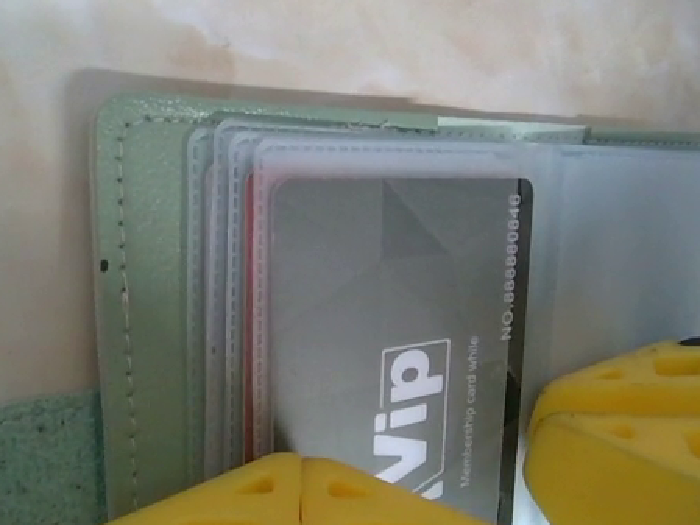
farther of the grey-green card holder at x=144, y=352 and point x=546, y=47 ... point x=546, y=47
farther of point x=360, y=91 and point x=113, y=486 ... point x=360, y=91
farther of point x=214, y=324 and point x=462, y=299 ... point x=462, y=299
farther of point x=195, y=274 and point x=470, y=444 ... point x=470, y=444
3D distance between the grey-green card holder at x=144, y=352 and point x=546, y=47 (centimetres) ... 10.0
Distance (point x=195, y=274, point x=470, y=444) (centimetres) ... 6.2
